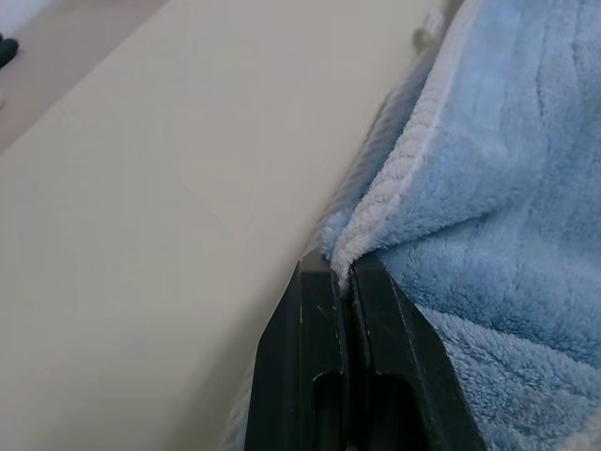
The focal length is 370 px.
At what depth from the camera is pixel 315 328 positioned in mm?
65

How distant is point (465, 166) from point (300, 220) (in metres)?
0.072

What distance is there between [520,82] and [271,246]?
104 millimetres

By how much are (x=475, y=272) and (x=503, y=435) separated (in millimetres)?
33

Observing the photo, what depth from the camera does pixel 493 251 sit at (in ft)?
0.297

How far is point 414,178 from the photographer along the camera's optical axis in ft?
0.270

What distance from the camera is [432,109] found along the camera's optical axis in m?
0.093

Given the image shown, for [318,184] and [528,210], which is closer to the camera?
[528,210]

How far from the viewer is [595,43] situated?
0.124m

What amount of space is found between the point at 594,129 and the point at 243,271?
0.408 feet

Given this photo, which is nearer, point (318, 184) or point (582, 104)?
point (582, 104)

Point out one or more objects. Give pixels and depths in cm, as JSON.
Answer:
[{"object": "hem", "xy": [376, 215], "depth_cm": 8.0}]

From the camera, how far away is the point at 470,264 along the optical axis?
0.285ft

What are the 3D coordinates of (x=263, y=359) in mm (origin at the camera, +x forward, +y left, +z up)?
(62, 6, -22)

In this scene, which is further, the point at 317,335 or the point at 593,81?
the point at 593,81

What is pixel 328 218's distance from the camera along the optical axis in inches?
3.71

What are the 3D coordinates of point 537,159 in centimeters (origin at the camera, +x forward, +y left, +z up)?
(10.6, -6.9, 2.0)

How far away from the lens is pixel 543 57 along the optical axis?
127 millimetres
